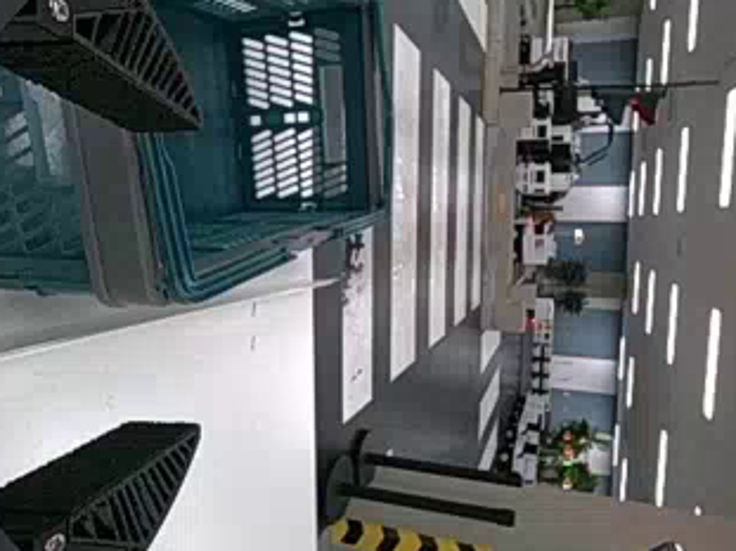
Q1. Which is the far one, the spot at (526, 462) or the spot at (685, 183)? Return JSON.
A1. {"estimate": "spot at (526, 462)"}

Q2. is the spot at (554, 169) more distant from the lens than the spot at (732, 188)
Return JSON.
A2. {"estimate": true}

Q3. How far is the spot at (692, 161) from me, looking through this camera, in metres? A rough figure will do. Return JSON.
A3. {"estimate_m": 6.9}

